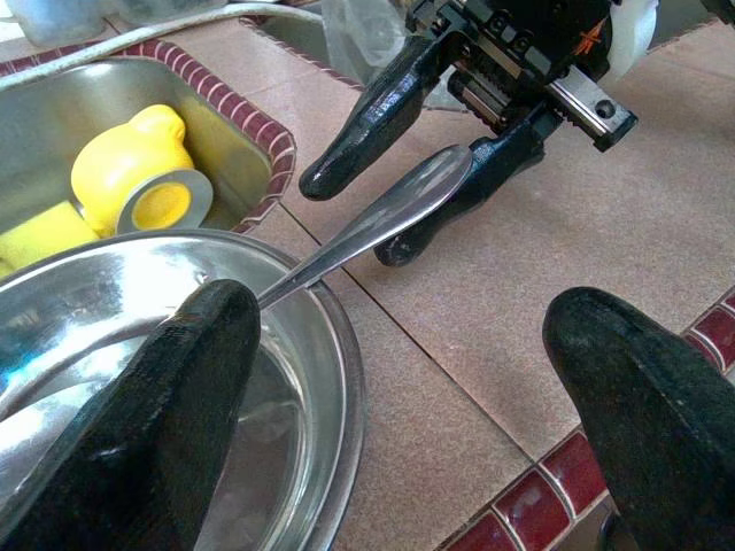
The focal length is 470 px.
front-most of the spot at (204, 502), the spot at (497, 243): spot at (204, 502)
front-most of the spot at (649, 161), the spot at (673, 262): spot at (673, 262)
front-most of the spot at (424, 340), the spot at (294, 519): spot at (294, 519)
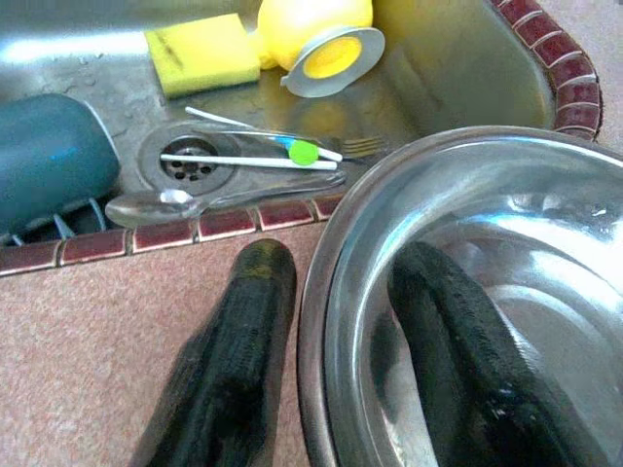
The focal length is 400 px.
front-most of the spot at (371, 176), the spot at (217, 224): spot at (371, 176)
front-most of the spot at (261, 314), the spot at (394, 405): spot at (261, 314)
front-most of the spot at (538, 339), the spot at (220, 397): spot at (220, 397)
